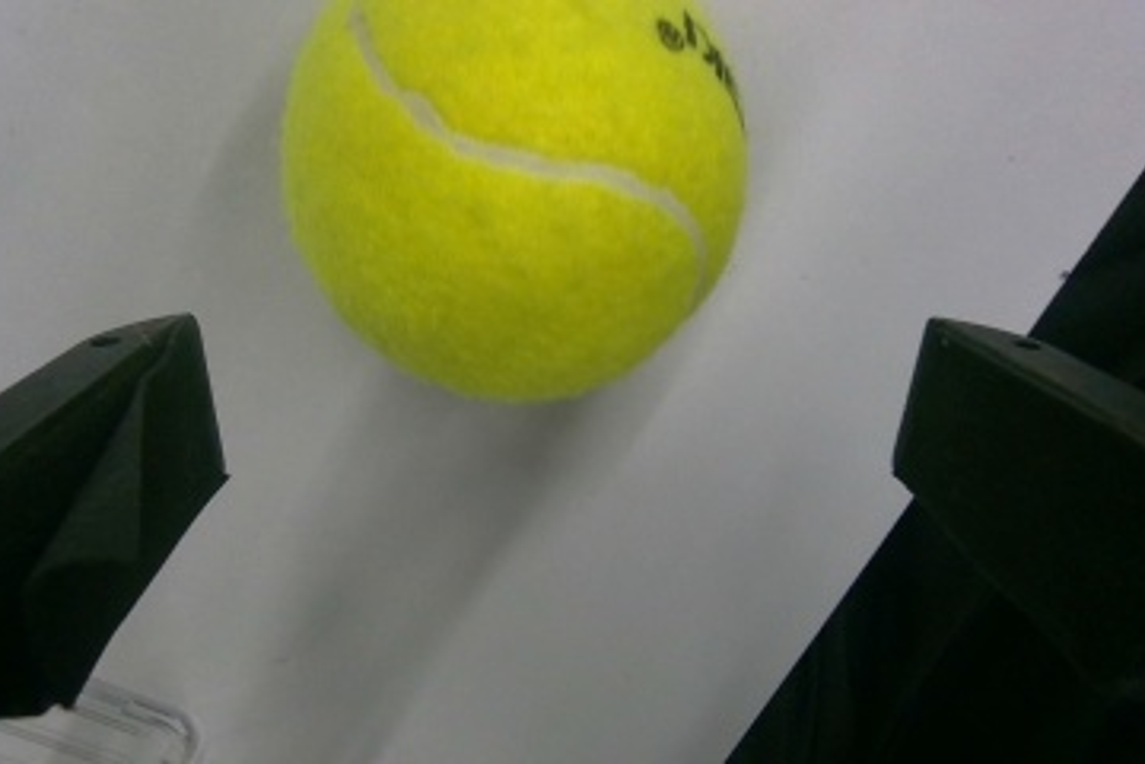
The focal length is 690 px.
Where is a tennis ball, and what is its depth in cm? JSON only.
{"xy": [510, 138], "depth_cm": 7.3}
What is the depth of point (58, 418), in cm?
6.1
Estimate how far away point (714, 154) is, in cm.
8.2
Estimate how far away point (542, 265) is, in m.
0.077
